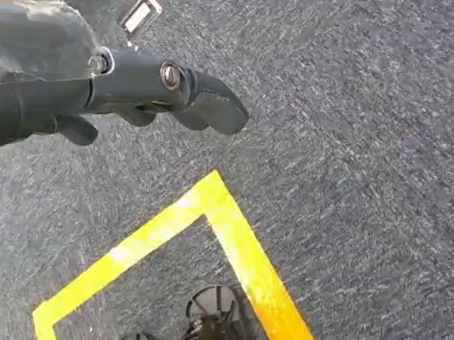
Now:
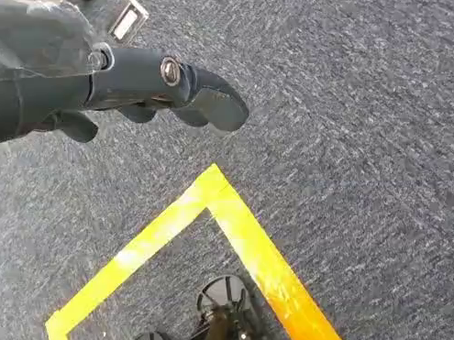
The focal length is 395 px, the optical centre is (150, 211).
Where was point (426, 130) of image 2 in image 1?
[431, 160]
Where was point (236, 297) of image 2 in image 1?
[225, 307]
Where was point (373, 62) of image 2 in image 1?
[385, 85]
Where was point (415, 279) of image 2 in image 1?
[406, 308]
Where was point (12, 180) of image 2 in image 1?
[9, 164]
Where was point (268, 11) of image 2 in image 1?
[284, 20]
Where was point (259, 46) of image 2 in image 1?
[271, 55]
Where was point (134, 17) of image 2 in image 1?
[147, 11]
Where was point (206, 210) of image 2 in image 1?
[203, 216]
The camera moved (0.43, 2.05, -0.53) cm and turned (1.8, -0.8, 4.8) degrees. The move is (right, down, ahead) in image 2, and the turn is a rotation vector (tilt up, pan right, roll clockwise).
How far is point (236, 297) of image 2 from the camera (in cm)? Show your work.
Same point in image 1: (225, 307)
Lens distortion: small
Corrected for the turn = (225, 307) rotated by (-1.8, 0.8, -4.8) degrees = (240, 314)
Disparity in y = 314 − 297 = 17 px
Pixels from centre = 314 − 211 = 103 px
Depth = (focal length × move down − pixels from centre × move ahead) / disparity = (395 × 2.05 − 103 × (-0.53)) / 17 = (809.75 − (-54.59)) / 17 = 864.34 / 17 = 50.8 cm
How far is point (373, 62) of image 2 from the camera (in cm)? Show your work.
Same point in image 1: (385, 85)
Lens distortion: small
Corrected for the turn = (385, 85) rotated by (-1.8, 0.8, -4.8) degrees = (379, 78)
Disparity in y = 78 − 62 = 16 px
Pixels from centre = 78 − 211 = -133 px
Depth = (focal length × move down − pixels from centre × move ahead) / disparity = (395 × 2.05 − (-133) × (-0.53)) / 16 = (809.75 − 70.49) / 16 = 739.26 / 16 = 46.2 cm
